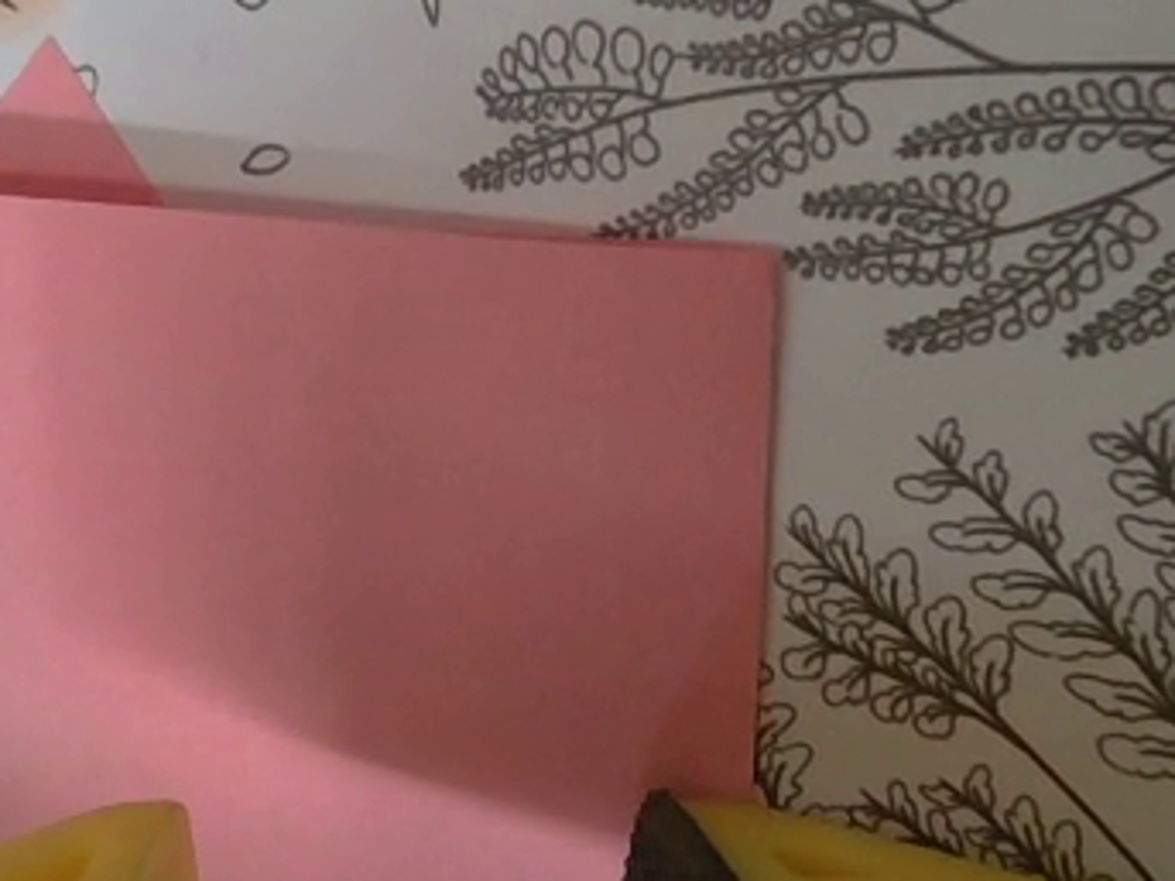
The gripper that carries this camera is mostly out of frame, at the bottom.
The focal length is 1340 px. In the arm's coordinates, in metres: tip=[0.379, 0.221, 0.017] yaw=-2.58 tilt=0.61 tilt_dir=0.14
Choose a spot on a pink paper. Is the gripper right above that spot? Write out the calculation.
Pink paper: pixel (347, 539)
Going straight down, the gripper lands at: (483, 815)
Gap right in the image ~ -0.011 m
Gap up in the image ~ 0.020 m
Image right, in the arm's axes = (cos(yaw), sin(yaw)) = (cos(-2.58), sin(-2.58)) = (-0.846, -0.533)
Image up, in the arm's axes = (-sin(yaw), cos(yaw)) = (0.533, -0.846)
Move = gap right * image right + gap up * image up = -0.011 * (-0.846, -0.533) + 0.020 * (0.533, -0.846) = (0.020, -0.011) m
Target = tip + move = (0.379, 0.221) + (0.020, -0.011) = (0.399, 0.210) m
Length of the move = sqrt(0.020**2 + (-0.011)**2) = 0.023 m
Lined up (within 0.02 m)? 0.023 >= 0.02, so no
